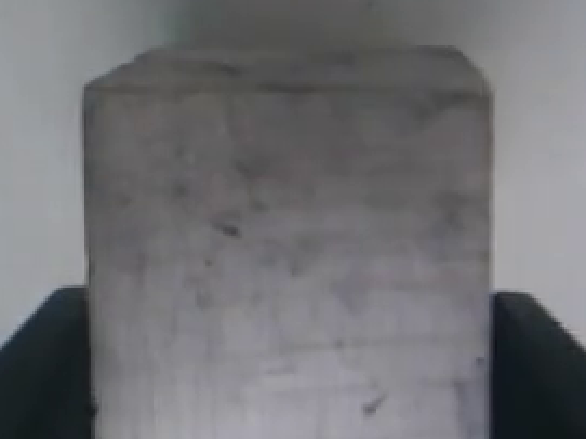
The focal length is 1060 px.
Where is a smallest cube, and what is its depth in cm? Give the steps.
Pixel: (286, 202)
Edge pixels: (89, 259), (489, 259)
Span in pixels = 489 - 89 = 400 px
Actual span ≈ 3.5 cm
Depth = focal length · actual span / span in pixels = 1060 · 3.5 / 400 = 9.3 cm
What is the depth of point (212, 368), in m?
0.093
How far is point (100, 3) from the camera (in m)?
0.150
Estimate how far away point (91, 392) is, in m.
0.099
